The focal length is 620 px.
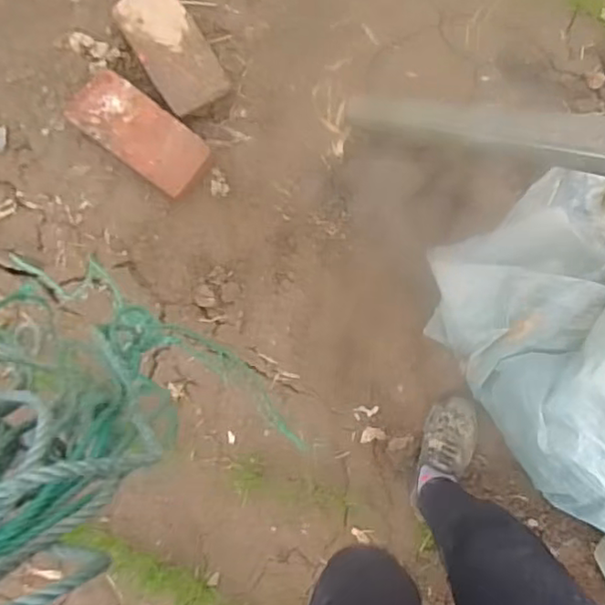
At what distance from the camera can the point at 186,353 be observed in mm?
1170

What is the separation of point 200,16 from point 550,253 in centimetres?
73.4

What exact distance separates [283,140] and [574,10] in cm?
60.6

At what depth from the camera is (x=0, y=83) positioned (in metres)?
1.181

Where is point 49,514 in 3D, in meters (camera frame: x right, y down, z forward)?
(-0.120, 0.108, 0.350)

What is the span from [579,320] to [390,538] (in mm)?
527

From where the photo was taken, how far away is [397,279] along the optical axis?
1.131 meters

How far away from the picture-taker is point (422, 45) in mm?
1184

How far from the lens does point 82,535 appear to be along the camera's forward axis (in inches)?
46.33

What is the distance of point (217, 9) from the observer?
3.834 ft

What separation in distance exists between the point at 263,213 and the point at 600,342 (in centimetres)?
62.3

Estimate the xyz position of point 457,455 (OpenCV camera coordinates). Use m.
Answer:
(0.281, 0.270, 1.055)

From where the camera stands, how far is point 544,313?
1055 mm

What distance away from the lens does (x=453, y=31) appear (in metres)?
1.176

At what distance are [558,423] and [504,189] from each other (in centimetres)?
45.0

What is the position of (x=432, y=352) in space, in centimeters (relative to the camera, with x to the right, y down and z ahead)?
(24.5, 9.2, 109.5)

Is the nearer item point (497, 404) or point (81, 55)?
point (497, 404)

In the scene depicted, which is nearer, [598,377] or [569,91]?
[598,377]

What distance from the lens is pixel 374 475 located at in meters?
1.132

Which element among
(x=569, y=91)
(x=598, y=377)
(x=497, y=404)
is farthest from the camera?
(x=569, y=91)

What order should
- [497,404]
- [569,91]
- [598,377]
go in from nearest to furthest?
1. [598,377]
2. [497,404]
3. [569,91]

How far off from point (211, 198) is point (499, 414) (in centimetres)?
61.6
